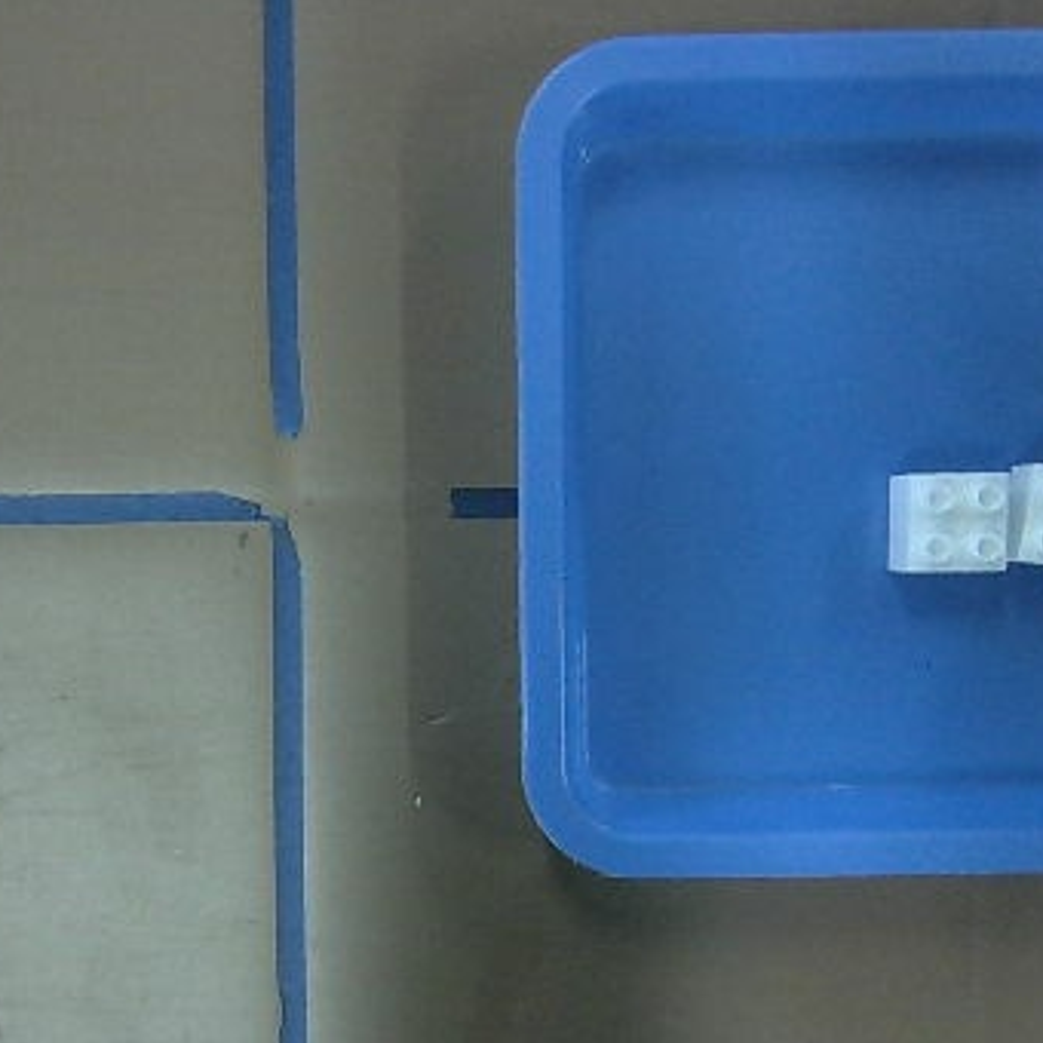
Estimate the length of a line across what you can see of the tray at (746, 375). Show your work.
Physical span: about 26.5 cm
Edges: (891, 35), (891, 875)
Span in the image = 875 - 35 = 840 px
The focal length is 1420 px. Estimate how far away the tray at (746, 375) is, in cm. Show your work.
Distance from the camera = focal length * physical span / span in the image = 1420 * 26.5 / 840 = 44.8 cm
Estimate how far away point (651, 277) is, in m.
0.48
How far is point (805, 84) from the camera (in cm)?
44.6
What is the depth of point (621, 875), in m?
0.49
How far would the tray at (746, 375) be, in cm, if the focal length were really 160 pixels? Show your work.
Distance from the camera = focal length * physical span / span in the image = 160 * 26.5 / 840 = 5.0 cm
